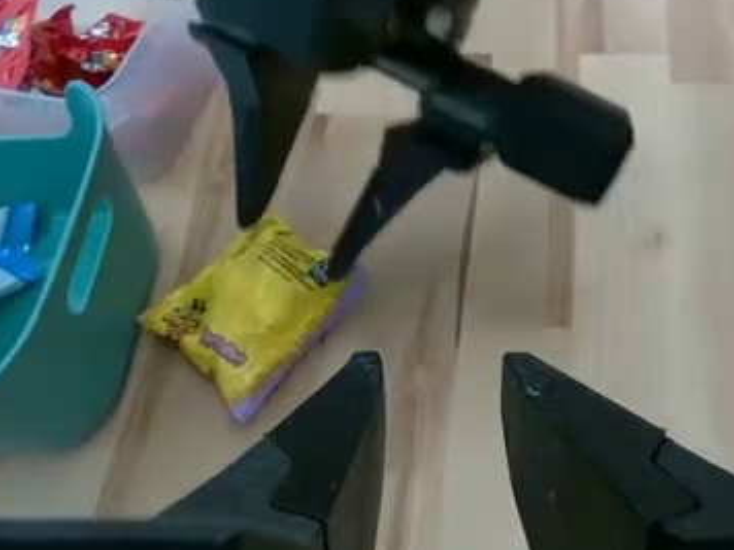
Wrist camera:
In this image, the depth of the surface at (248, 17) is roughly 0.164 metres.
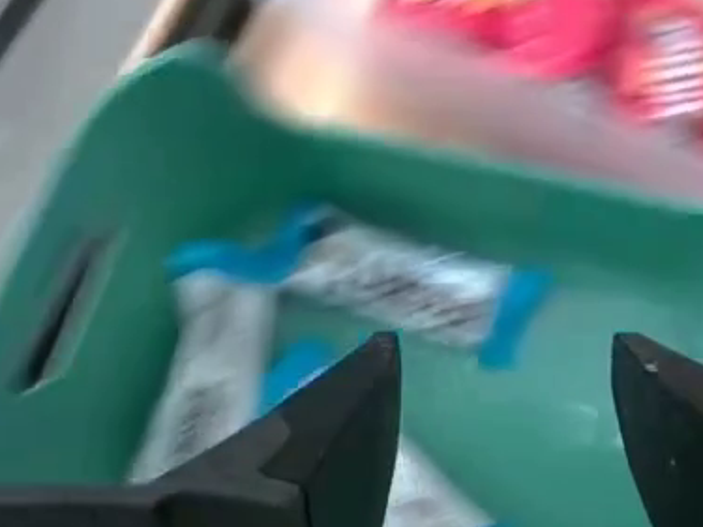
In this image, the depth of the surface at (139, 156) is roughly 0.174 metres.
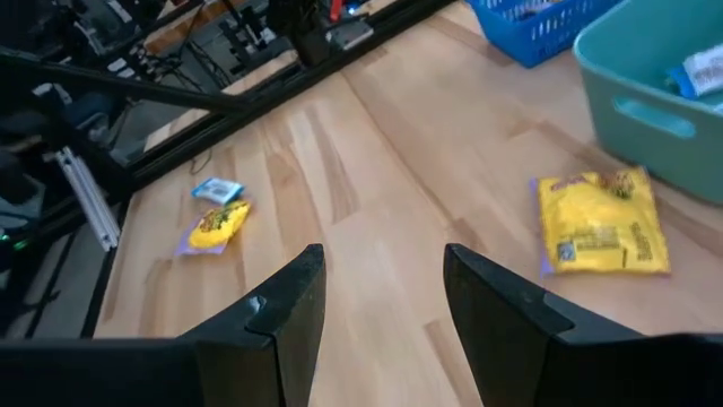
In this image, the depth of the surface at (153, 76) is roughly 1.548 metres.
